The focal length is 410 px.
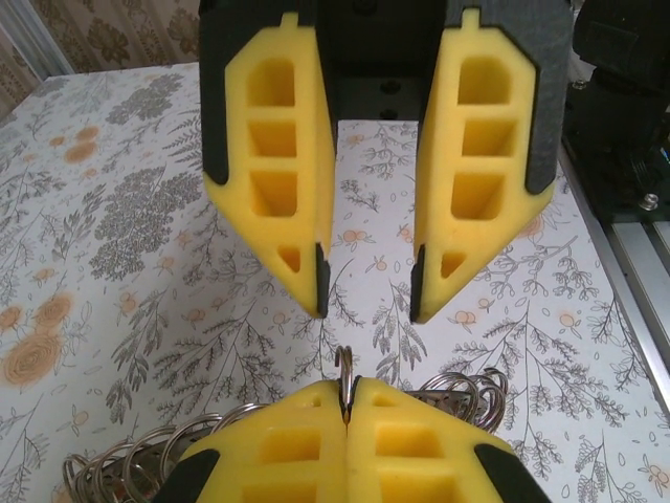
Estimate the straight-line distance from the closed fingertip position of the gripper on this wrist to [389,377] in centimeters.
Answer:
18.2

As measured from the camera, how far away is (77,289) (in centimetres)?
35.0

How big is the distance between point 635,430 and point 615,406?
0.015 m

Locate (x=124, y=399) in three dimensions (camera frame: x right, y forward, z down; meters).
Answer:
(-0.148, 0.280, 0.102)

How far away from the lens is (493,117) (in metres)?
0.084

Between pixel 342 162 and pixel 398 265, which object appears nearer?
pixel 398 265

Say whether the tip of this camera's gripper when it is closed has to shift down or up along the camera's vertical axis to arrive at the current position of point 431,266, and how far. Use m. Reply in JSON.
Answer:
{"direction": "up", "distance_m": 0.031}

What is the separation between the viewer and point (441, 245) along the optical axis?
87 mm

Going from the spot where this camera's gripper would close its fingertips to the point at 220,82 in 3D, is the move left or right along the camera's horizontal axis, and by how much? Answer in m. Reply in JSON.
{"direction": "left", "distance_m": 0.028}

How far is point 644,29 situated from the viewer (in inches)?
10.74

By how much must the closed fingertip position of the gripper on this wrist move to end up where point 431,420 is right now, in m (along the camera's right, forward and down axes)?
(0.014, -0.023, -0.005)

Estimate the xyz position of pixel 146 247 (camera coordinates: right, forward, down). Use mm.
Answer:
(-177, 372, -4)

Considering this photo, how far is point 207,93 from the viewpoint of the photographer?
89mm

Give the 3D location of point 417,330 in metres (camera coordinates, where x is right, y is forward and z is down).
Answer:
(0.055, 0.285, 0.055)

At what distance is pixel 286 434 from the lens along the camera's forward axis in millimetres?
71

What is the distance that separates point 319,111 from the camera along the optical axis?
0.313 feet

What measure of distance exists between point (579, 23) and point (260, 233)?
0.340 meters

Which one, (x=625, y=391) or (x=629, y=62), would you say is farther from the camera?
(x=629, y=62)

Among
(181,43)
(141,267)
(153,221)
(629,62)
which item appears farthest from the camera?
(181,43)

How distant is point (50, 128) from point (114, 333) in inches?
15.18

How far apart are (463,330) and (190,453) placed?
0.245m

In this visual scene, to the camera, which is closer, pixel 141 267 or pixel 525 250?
pixel 525 250

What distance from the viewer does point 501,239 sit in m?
0.086

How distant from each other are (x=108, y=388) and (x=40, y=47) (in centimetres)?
65.1

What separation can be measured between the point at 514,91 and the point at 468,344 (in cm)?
21.8

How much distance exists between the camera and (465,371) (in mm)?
262

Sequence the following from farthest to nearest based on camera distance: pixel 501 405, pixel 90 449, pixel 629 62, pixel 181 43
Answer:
1. pixel 181 43
2. pixel 629 62
3. pixel 90 449
4. pixel 501 405
